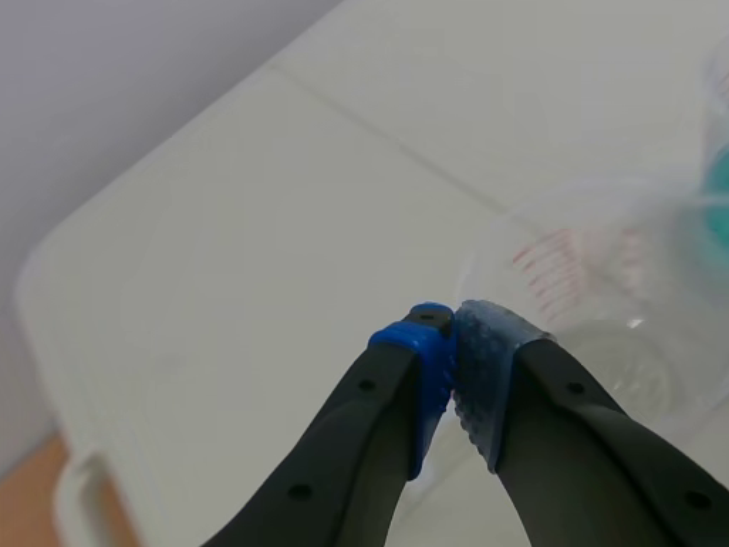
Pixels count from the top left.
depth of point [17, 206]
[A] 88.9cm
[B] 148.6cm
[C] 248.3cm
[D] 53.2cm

[D]

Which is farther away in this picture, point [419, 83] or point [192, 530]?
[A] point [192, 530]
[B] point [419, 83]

[B]

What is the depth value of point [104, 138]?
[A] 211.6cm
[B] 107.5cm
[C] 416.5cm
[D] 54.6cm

[D]

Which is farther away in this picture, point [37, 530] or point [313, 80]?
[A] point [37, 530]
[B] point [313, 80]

[A]

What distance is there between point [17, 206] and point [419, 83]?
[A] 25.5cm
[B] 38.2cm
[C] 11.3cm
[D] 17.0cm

[B]

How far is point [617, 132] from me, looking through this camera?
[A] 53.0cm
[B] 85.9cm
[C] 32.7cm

[C]

